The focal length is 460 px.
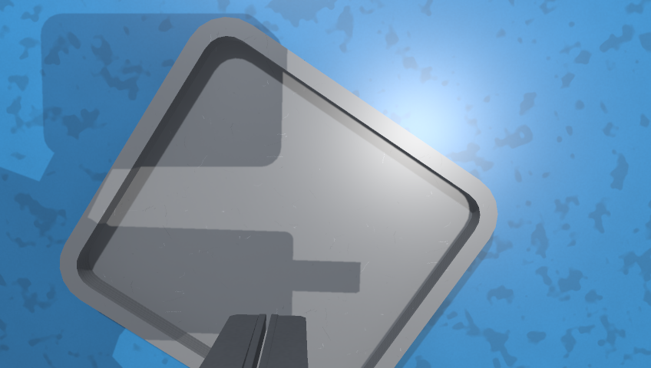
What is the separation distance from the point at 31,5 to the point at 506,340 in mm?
230

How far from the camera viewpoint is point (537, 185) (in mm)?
183

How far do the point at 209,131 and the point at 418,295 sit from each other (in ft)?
0.344

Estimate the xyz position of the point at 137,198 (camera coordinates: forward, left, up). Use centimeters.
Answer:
(18.2, 7.4, -0.6)

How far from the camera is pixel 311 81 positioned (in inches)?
6.55

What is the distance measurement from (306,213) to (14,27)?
133 millimetres

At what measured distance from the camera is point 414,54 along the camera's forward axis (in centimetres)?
17.6

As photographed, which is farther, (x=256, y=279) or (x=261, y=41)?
(x=256, y=279)

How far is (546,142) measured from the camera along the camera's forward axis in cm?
18.0

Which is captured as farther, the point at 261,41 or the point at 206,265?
the point at 206,265

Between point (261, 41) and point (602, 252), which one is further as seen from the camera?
point (602, 252)

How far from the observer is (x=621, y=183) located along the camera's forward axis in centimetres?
18.2

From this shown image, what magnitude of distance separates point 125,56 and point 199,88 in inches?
1.26

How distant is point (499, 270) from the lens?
0.188 meters

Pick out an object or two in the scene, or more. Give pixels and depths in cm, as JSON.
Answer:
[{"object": "tray", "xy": [274, 211], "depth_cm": 18.2}]

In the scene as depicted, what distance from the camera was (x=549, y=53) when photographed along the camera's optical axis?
0.577ft

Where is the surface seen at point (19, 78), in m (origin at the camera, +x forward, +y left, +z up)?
(0.179, 0.119, 0.041)

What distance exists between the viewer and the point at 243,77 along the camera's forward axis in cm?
17.5
